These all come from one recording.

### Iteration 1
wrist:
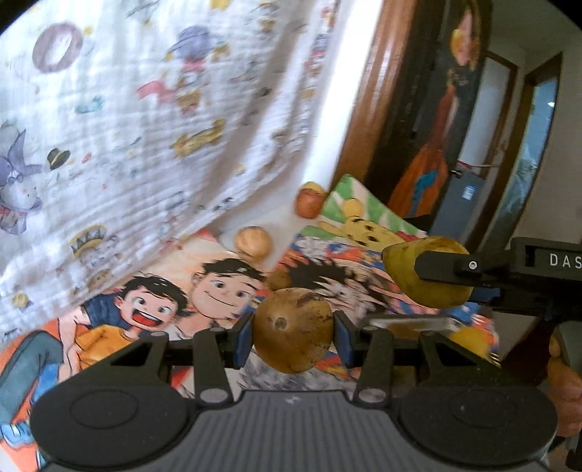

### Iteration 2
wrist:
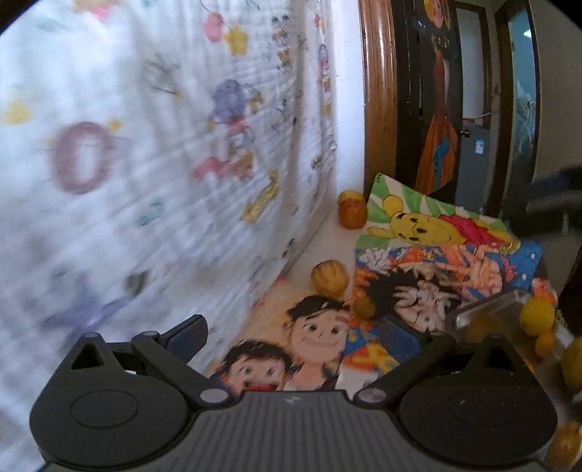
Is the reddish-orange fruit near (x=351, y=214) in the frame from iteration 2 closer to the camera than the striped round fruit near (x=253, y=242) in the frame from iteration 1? no
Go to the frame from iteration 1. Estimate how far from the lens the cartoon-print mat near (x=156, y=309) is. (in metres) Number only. 0.251
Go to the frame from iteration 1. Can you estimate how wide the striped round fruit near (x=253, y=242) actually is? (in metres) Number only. 0.053
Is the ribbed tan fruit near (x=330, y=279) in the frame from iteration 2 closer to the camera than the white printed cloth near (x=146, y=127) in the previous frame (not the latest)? no
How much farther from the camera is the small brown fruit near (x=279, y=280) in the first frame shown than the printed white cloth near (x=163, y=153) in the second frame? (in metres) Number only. 0.217
